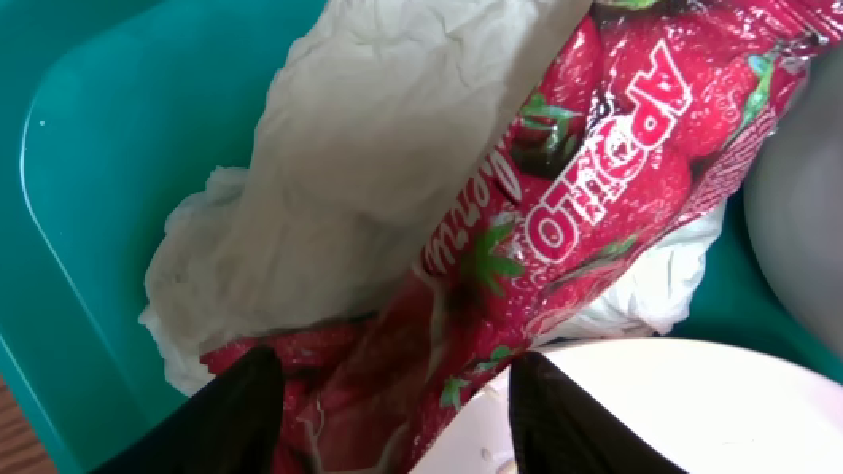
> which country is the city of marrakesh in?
morocco
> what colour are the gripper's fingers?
the gripper's fingers are black.
> Give the lateral move that would center the gripper on the napkin seen at column 365, row 124. Report lengths in metres. Use signs: + is right.
-0.006
> Where do I need to move, side to side and up and down, to be pointing at the wrapper seen at column 606, row 155? Report lengths in metres. Count right and down as positive.
[0.031, -0.044]
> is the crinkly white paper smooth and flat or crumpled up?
it's crumpled up.
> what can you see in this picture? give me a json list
["red wrapper with strawberries on it", "crumpled white paper", "teal tray", "white rounded object at the bottom", "grey rounded object on the right", "black gripper fingers"]
